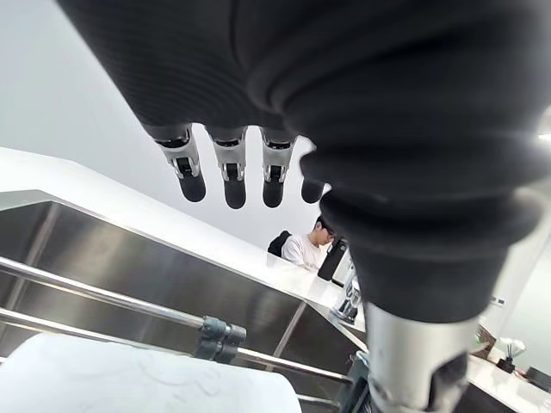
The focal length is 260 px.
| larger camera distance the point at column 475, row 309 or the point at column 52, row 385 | the point at column 52, row 385 |
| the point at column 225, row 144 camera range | 139mm |
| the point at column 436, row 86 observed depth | 48mm |
